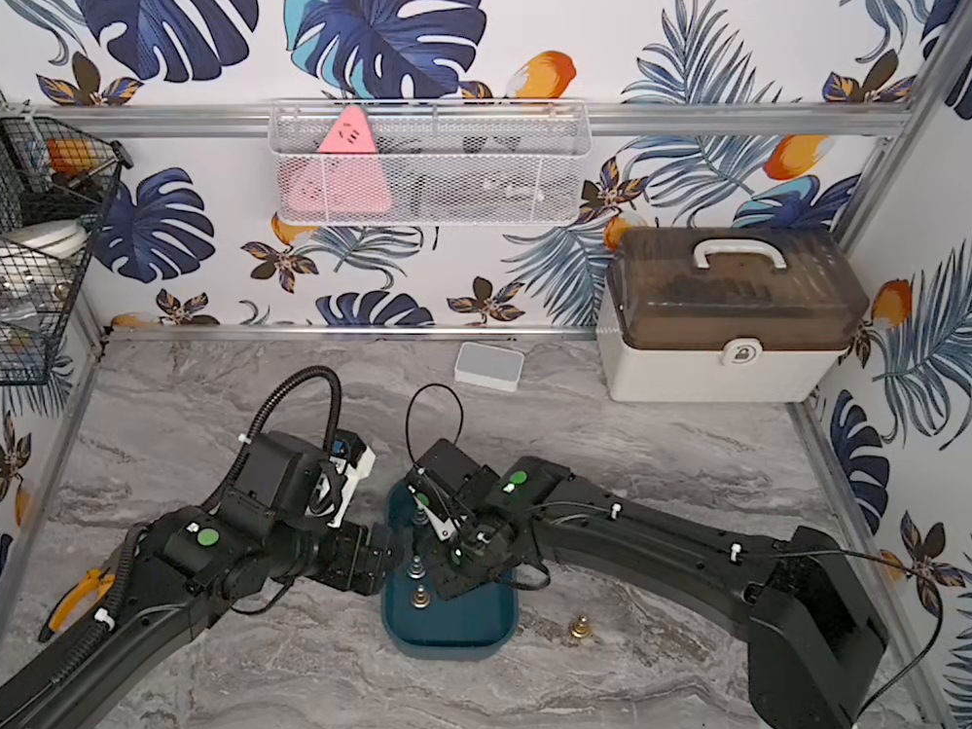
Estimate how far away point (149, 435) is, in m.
1.110
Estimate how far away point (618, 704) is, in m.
0.859
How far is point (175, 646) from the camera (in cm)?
52.5
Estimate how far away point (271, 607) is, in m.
0.685
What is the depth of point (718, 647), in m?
0.903
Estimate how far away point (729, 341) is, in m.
1.018
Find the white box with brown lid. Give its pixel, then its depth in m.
(673, 330), 1.043 m
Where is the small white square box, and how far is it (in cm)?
(492, 366), 117.4 cm
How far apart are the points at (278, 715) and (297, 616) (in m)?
0.122
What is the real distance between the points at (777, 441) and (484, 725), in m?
0.636
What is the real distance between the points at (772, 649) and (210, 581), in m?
0.380
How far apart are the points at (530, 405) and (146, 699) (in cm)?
67.9
